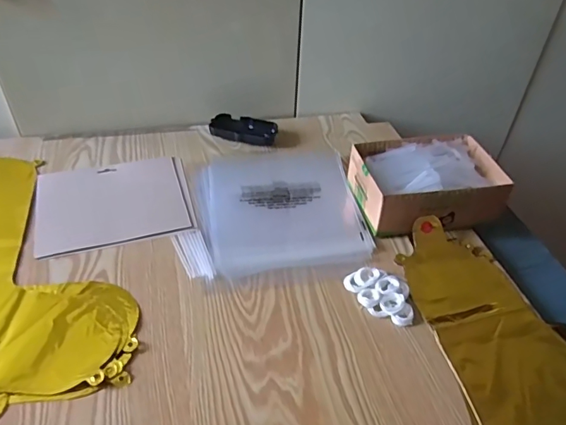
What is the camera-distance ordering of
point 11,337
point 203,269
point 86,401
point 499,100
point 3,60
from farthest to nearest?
point 499,100 > point 3,60 > point 203,269 > point 11,337 > point 86,401

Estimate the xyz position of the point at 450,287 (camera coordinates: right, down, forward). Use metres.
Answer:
(0.201, 0.090, 0.563)

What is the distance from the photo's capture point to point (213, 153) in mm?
757

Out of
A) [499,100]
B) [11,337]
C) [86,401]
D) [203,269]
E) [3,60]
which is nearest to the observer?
[86,401]

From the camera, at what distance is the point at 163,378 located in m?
0.467

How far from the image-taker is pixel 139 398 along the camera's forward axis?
45.1cm

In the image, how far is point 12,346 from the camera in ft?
1.586

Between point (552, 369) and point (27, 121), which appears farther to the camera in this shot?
point (27, 121)

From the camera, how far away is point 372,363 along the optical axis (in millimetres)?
489

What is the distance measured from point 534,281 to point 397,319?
238 mm

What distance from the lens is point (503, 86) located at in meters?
0.969

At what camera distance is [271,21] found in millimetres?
749

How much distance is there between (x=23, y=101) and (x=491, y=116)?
0.899 meters

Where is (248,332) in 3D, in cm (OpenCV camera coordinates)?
(-3.7, 13.1, 51.0)

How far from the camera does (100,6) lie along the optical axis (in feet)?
2.282

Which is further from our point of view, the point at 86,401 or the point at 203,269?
the point at 203,269

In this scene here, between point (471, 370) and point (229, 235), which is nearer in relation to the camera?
point (471, 370)

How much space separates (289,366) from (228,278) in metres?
0.135

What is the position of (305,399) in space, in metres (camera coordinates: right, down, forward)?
(0.022, 0.180, 0.454)

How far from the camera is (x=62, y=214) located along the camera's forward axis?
2.070 ft

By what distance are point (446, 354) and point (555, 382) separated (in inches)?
4.28

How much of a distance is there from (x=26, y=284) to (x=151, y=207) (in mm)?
183

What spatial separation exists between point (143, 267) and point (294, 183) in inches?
9.94
